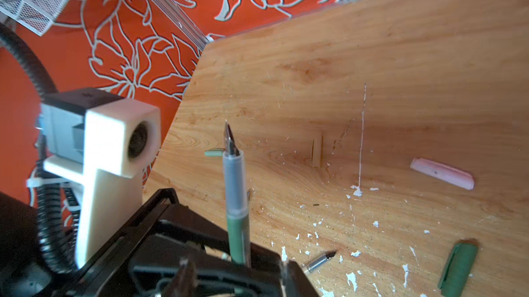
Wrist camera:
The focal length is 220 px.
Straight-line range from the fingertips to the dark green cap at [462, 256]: 271 millimeters.
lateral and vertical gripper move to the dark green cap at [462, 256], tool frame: 230 millimeters right, then 109 millimeters down.
